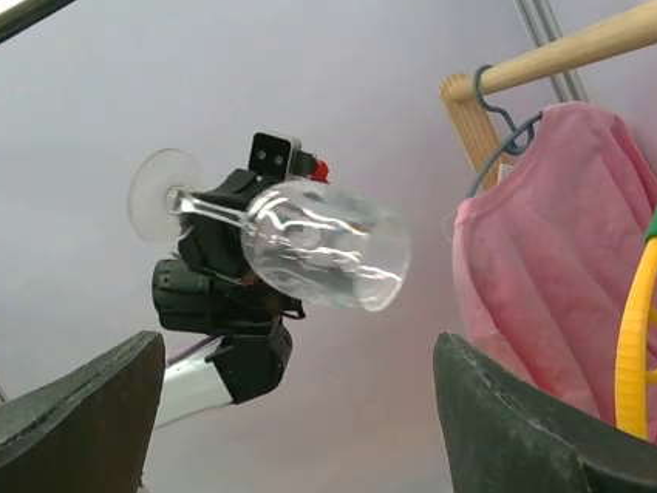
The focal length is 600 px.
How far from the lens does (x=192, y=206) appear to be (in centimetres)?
43.0

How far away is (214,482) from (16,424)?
1.010m

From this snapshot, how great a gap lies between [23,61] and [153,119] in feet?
0.673

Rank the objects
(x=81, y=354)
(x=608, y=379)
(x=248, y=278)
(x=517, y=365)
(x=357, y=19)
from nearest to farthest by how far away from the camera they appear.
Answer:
(x=248, y=278) < (x=517, y=365) < (x=608, y=379) < (x=357, y=19) < (x=81, y=354)

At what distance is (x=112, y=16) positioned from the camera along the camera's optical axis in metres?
0.882

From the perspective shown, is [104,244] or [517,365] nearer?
[517,365]

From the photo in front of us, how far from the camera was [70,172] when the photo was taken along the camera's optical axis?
91.4 centimetres

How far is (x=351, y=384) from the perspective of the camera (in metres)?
0.996

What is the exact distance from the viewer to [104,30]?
884 mm

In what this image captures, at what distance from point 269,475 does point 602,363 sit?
0.575 metres

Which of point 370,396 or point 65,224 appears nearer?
point 65,224

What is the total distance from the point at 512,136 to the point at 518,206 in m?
0.089

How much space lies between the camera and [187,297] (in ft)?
1.859

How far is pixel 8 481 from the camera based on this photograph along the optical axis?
7.4cm

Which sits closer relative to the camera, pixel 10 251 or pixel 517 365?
pixel 517 365

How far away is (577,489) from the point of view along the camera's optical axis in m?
0.066

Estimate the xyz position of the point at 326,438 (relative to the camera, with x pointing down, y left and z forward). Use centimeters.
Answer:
(32.5, 0.3, 100.9)

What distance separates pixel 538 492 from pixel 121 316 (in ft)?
3.115

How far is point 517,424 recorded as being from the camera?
0.288ft

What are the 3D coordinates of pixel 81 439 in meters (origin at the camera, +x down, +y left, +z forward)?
(0.032, 0.040, 0.096)

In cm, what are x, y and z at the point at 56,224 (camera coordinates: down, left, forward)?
(-3.3, 42.1, 92.5)

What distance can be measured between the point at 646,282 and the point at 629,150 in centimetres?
58.8

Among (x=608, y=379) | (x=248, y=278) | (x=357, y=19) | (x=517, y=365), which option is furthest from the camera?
(x=357, y=19)
